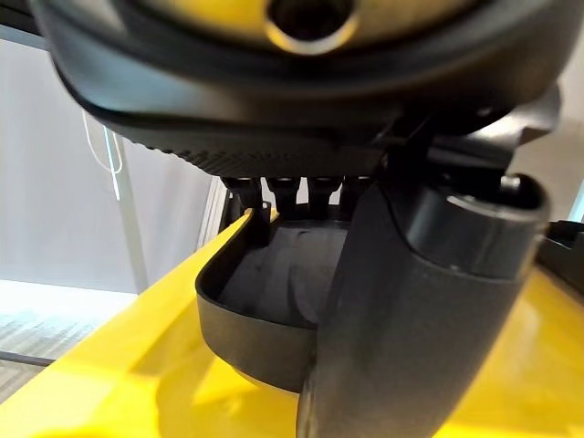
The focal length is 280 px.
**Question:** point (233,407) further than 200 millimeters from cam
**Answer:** no

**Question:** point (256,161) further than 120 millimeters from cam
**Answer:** no

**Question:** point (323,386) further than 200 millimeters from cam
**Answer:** no

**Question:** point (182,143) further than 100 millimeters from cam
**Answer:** no

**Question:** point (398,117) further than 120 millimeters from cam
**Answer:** no

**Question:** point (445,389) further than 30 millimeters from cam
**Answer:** yes

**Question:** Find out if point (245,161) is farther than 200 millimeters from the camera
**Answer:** no

